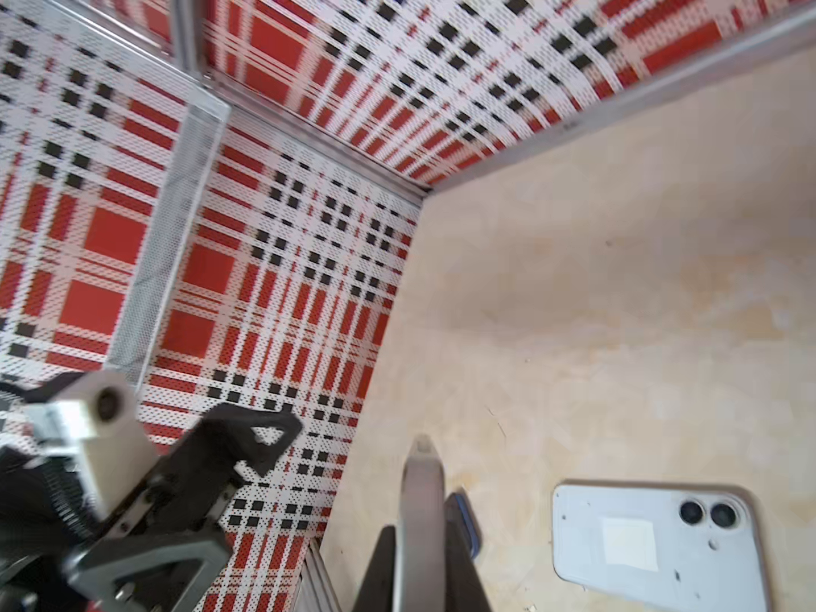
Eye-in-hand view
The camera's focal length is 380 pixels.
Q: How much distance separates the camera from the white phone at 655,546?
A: 0.267 m
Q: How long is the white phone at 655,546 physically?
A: 0.143 m
